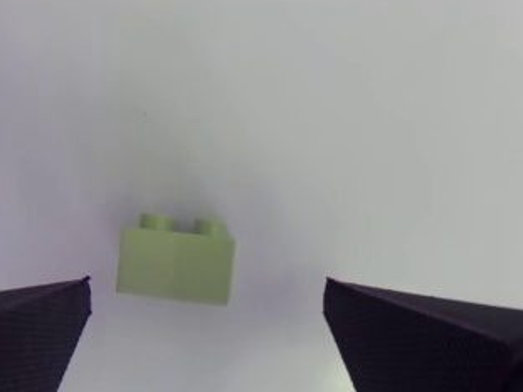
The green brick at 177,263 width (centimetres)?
I'd put it at 1.8 centimetres.
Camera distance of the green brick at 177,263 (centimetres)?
9.9 centimetres or so.
